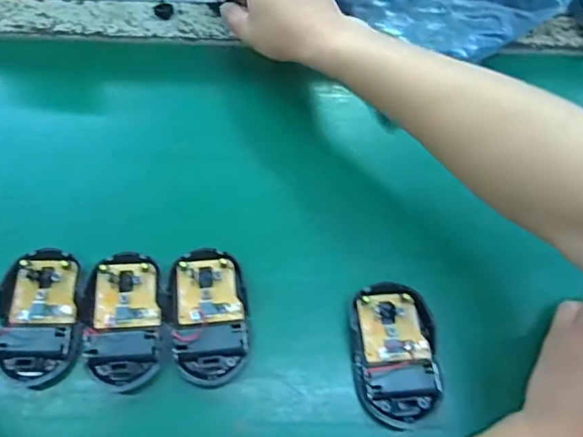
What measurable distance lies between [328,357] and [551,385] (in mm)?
144

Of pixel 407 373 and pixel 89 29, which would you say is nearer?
pixel 407 373

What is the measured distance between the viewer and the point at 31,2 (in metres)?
0.46

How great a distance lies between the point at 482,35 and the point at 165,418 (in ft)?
1.34

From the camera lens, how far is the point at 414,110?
0.33 metres

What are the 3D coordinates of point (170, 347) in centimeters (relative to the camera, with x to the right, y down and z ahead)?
(-8.5, 9.1, 33.3)

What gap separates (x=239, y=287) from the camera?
1.179 feet

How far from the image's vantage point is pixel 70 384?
1.074 feet

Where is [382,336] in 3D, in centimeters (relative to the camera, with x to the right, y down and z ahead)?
(6.4, 8.4, 35.0)

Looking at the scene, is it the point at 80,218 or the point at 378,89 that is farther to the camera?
the point at 80,218

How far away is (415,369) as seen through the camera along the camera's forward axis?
1.118 ft

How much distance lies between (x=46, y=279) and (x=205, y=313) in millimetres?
121

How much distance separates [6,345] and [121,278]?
88 millimetres

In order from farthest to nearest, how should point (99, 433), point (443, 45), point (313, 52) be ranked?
point (443, 45)
point (313, 52)
point (99, 433)

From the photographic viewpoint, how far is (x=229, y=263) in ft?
1.19

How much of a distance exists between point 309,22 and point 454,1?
0.513 ft

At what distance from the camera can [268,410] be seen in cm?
34.4

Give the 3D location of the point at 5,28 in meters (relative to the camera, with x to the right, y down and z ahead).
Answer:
(-0.273, -0.181, 0.442)

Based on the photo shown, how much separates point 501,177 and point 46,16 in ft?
1.40

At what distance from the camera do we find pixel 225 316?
1.131 ft

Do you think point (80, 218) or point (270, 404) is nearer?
point (270, 404)

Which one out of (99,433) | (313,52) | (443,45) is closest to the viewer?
(99,433)

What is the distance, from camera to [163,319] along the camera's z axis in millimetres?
344
